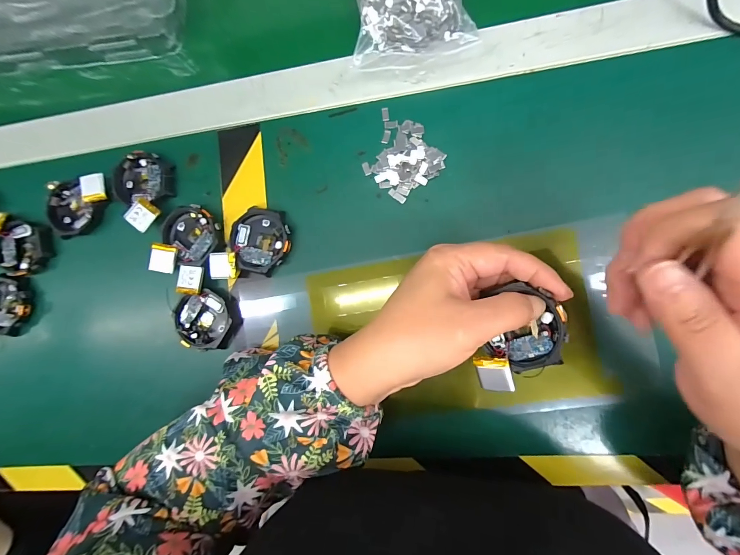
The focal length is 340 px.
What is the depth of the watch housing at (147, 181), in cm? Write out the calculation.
Edge pixels: (112, 178), (175, 178)
True span ≈ 5.5 cm
Span in the image = 175 - 112 = 63 px
Distance = focal length * true span / span in the image = 340 * 5.5 / 63 = 29.7 cm
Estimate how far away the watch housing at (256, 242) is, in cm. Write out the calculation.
Edge pixels: (260, 207), (260, 274)
True span ≈ 5.5 cm
Span in the image = 274 - 207 = 67 px
Distance = focal length * true span / span in the image = 340 * 5.5 / 67 = 27.9 cm
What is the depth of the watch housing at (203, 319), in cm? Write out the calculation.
Edge pixels: (205, 288), (205, 350)
True span ≈ 5.1 cm
Span in the image = 350 - 288 = 62 px
Distance = focal length * true span / span in the image = 340 * 5.1 / 62 = 28.0 cm
